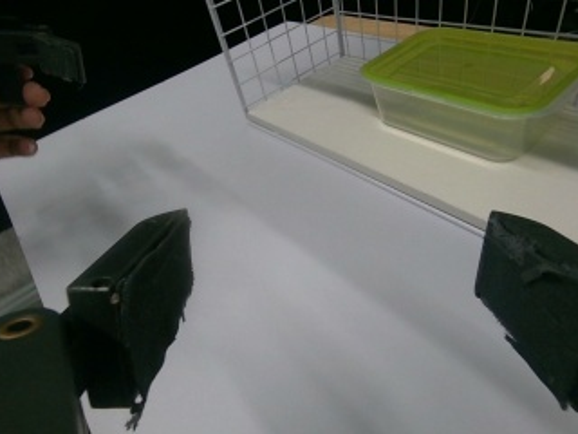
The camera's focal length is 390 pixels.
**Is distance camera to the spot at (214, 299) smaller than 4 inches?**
No.

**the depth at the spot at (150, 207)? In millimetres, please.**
Estimated at 363 millimetres.

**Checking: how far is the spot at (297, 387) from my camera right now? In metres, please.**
Estimated at 0.212 metres.

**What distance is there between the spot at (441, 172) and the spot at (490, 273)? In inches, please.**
They're about 8.7 inches apart.

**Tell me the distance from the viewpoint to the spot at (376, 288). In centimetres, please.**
It's 24.7 centimetres away.

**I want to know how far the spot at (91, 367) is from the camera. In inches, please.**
Around 2.7 inches.

